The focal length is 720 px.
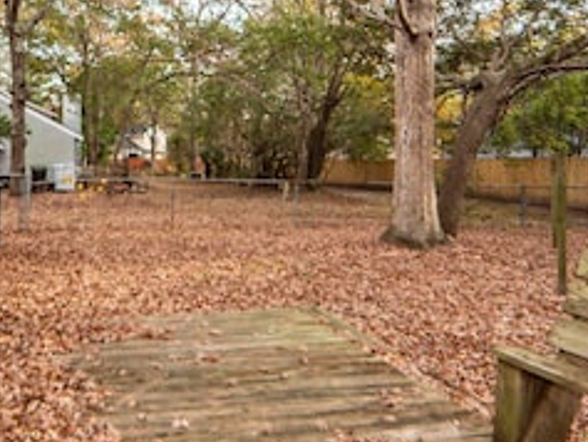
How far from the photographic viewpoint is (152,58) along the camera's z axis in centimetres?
2796

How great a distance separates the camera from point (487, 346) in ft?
19.1

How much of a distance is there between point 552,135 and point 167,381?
17776mm

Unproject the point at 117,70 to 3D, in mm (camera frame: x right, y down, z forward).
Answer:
(-8335, -6975, 33103)

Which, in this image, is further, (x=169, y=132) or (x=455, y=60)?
(x=169, y=132)

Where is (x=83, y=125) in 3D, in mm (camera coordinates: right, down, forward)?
(-12018, -5362, 39677)

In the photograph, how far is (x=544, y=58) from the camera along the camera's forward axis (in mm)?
13309

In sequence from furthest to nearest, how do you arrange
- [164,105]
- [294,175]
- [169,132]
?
[169,132]
[164,105]
[294,175]

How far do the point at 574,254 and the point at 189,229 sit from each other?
6.97m

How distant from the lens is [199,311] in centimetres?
671

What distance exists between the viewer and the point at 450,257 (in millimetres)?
10954

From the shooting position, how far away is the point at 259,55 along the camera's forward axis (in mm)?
24673

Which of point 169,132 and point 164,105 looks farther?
point 169,132

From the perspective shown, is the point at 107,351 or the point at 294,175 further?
the point at 294,175

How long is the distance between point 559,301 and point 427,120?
184 inches

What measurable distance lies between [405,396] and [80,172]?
3033 centimetres

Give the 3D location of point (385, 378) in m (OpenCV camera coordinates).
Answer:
(0.57, 1.03, 4.74)

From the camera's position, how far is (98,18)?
28510 mm

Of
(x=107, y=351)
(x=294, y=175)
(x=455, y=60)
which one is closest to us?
(x=107, y=351)

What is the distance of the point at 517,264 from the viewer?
10.6m

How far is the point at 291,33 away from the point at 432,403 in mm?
18879

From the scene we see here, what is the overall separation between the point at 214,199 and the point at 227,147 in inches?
476

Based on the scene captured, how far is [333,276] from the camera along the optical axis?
887cm
